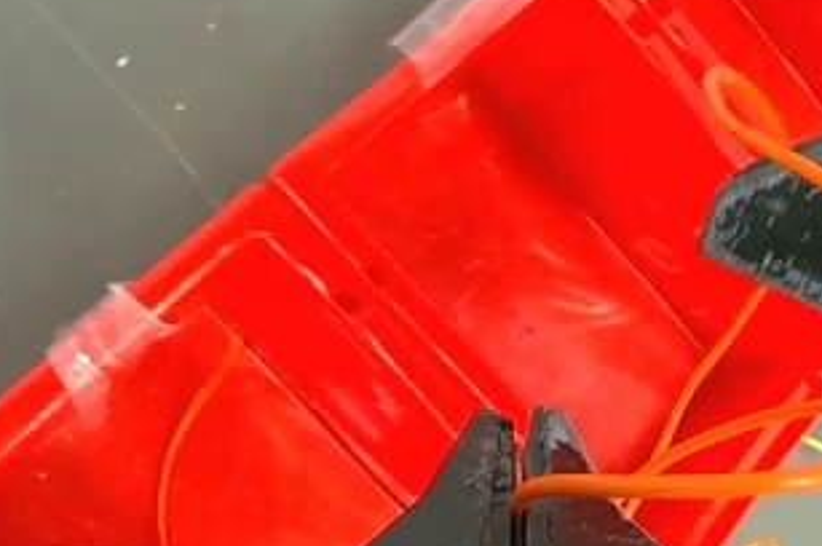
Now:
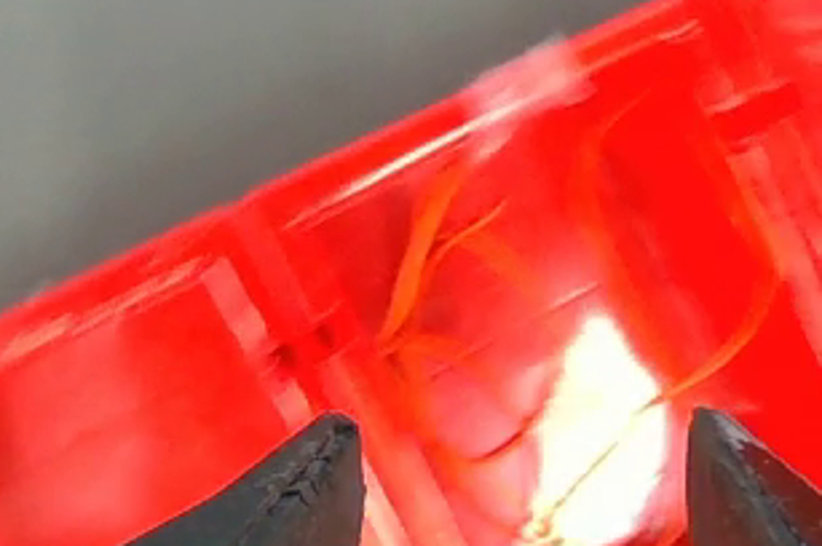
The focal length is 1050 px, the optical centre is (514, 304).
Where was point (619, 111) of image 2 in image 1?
[235, 319]
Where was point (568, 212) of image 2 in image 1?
[226, 428]
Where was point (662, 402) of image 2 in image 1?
out of view
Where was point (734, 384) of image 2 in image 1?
out of view
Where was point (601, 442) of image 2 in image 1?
out of view
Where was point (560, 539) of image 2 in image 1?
out of view
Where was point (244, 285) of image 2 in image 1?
out of view
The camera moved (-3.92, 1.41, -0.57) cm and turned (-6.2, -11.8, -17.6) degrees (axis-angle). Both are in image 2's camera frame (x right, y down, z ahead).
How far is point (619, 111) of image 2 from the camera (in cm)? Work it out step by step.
Same point in image 1: (235, 319)
Lens distortion: small
With the camera's turn undone = (235, 319) rotated by (6.2, 11.8, 17.6) degrees = (479, 157)
Shift in x = 479 - 619 = -140 px
Pixels from centre = 479 - 514 = -35 px
Depth = (focal length * move right - pixels from centre * move ahead) / shift = (1050 * (-3.92) - (-35) * (-0.57)) / (-140) = (-4116 - 19.95) / (-140) = -4135.95 / (-140) = 29.5 cm
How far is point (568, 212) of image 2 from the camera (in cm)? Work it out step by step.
Same point in image 1: (226, 428)
Lens distortion: small
With the camera's turn undone = (226, 428) rotated by (6.2, 11.8, 17.6) degrees = (441, 256)
Shift in x = 441 - 568 = -127 px
Pixels from centre = 441 - 514 = -73 px
Depth = (focal length * move right - pixels from centre * move ahead) / shift = (1050 * (-3.92) - (-73) * (-0.57)) / (-127) = (-4116 - 41.61) / (-127) = -4157.61 / (-127) = 32.7 cm
